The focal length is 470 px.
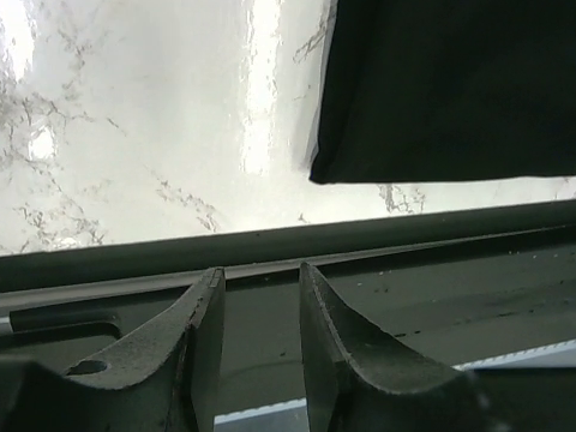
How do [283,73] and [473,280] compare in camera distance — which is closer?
[283,73]

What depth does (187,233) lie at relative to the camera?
0.24 metres

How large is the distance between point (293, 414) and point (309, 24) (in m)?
0.28

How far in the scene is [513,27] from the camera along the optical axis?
208mm

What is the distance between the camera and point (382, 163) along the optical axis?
0.779 feet

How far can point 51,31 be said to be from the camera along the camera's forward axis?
0.552 feet

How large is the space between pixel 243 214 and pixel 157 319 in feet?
0.47

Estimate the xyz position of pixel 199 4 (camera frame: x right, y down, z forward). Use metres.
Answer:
(-0.034, -0.082, 0.180)

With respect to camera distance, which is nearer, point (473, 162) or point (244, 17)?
point (244, 17)

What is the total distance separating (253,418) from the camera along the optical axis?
13.36 inches

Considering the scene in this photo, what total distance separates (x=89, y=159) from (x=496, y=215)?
244 millimetres

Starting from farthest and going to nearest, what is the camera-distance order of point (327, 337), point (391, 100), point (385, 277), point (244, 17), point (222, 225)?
point (385, 277), point (222, 225), point (391, 100), point (244, 17), point (327, 337)

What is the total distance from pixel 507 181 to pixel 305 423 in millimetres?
229

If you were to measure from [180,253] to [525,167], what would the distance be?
19.2 centimetres

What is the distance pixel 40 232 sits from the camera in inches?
8.33

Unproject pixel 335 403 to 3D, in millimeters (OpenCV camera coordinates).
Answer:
(8, 31, 78)

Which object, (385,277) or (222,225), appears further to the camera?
(385,277)

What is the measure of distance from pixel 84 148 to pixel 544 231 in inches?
11.81

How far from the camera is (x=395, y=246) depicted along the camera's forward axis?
29.4 centimetres

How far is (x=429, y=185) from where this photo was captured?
0.891ft

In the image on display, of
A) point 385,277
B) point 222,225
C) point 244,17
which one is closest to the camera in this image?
point 244,17

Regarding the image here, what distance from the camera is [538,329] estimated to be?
39.3 centimetres

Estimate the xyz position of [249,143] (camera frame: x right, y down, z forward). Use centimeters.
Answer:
(-1.8, -3.4, 22.0)
